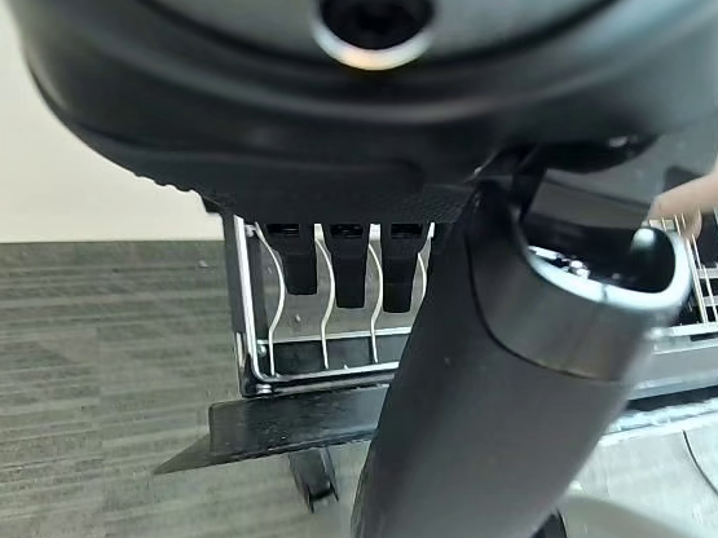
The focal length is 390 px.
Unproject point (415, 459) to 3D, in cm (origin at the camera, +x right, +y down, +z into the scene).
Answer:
(1.1, 3.8, 7.5)

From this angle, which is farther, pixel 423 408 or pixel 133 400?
pixel 133 400

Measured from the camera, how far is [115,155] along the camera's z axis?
0.064 m

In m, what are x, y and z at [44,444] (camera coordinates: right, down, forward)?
(-0.493, 0.276, 0.621)

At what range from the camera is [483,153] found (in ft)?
0.191

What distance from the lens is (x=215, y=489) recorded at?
2.144 feet

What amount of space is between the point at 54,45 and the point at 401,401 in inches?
2.96

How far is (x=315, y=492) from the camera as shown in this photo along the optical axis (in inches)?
26.49

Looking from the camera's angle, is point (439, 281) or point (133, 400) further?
point (133, 400)

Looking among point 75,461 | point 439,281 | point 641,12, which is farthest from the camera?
point 75,461

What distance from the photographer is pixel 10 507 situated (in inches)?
23.36

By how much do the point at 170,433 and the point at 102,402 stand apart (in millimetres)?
117

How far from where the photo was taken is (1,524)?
58.7 centimetres

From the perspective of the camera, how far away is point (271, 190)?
0.234ft

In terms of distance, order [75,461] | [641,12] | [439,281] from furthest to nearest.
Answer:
[75,461]
[439,281]
[641,12]

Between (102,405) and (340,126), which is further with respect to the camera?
(102,405)

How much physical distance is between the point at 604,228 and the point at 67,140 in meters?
0.573

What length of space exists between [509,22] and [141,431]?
2.534ft

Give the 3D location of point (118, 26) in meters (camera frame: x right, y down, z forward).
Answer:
(-0.027, -0.028, 0.048)

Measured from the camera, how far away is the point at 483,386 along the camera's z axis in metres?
0.062

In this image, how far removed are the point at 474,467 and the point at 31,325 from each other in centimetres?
80.7

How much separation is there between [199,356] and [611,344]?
0.733 m

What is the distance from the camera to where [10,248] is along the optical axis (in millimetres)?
679
